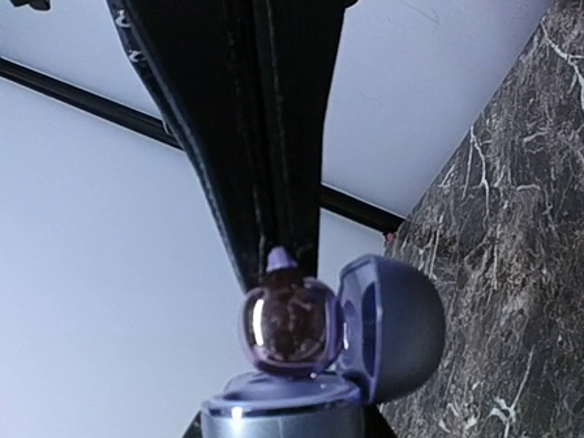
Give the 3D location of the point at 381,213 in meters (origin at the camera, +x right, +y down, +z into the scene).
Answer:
(0.170, -0.010, 0.842)

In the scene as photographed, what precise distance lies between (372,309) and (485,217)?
0.396 metres

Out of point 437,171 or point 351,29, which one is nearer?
point 351,29

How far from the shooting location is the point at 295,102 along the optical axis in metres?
0.070

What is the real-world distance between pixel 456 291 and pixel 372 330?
15.46 inches

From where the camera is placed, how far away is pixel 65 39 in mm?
747

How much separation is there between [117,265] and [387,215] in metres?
0.495

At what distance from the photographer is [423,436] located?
35.4 cm

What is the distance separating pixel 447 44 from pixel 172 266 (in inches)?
21.01

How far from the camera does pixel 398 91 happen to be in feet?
2.089

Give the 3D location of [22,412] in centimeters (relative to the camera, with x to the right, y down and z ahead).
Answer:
(-37.2, 27.9, 50.9)

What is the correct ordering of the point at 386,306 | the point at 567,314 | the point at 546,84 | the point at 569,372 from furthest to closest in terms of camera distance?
the point at 546,84
the point at 567,314
the point at 569,372
the point at 386,306

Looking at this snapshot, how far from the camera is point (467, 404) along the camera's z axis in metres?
0.311

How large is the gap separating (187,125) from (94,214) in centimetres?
72.5

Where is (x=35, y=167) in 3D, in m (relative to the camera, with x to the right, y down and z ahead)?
(-0.476, -0.090, 0.734)

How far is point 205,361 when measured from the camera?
0.628 m

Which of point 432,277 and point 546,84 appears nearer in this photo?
point 546,84

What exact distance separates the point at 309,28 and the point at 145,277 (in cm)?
66.9

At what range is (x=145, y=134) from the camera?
2.760 ft

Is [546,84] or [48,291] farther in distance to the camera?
[48,291]

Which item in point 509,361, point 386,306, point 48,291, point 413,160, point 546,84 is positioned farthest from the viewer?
point 413,160

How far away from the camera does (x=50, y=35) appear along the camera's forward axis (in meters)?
0.748

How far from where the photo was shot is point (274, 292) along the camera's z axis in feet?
0.250
